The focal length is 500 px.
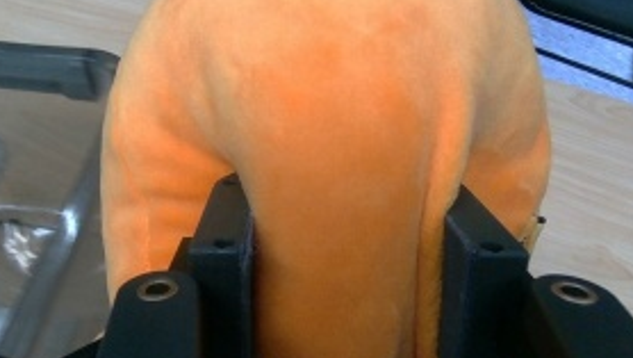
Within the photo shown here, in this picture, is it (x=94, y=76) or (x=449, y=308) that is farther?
(x=94, y=76)

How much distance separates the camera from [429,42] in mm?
80

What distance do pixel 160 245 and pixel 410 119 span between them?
53mm

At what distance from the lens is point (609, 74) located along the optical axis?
1.44 metres

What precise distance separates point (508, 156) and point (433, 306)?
38mm

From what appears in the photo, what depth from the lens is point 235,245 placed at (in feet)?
0.24

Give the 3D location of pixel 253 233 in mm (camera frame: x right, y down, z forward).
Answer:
(-11, 9, 83)

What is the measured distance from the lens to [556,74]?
4.717 feet

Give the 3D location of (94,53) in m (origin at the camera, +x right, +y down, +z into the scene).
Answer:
(-0.117, -0.066, 0.254)

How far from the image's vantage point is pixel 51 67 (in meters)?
0.26

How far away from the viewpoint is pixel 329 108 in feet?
0.25

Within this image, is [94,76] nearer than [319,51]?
No

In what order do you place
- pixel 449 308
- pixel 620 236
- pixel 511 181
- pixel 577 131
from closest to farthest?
pixel 449 308 < pixel 511 181 < pixel 620 236 < pixel 577 131

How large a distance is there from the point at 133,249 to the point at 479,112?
0.07 meters

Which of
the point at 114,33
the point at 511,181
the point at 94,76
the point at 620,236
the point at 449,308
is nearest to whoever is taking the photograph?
the point at 449,308

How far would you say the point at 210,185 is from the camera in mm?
94

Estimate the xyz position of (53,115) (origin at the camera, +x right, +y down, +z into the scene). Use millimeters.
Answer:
(-216, -53, 395)

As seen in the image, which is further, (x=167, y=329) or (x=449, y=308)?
(x=449, y=308)

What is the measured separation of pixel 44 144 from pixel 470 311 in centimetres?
38.3

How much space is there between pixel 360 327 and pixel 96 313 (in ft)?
0.85

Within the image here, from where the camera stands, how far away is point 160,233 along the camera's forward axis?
0.310 feet

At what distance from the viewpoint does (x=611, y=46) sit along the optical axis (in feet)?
5.05
